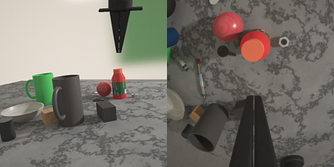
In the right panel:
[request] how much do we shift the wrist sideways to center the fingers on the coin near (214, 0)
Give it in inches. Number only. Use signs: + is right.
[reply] -3.3
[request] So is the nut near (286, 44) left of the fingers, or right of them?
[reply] right
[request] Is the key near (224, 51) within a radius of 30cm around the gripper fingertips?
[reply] yep
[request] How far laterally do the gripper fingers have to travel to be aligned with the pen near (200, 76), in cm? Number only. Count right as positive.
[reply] -13.0
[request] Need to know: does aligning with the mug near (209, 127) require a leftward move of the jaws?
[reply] yep
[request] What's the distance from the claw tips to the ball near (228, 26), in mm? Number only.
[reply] 131
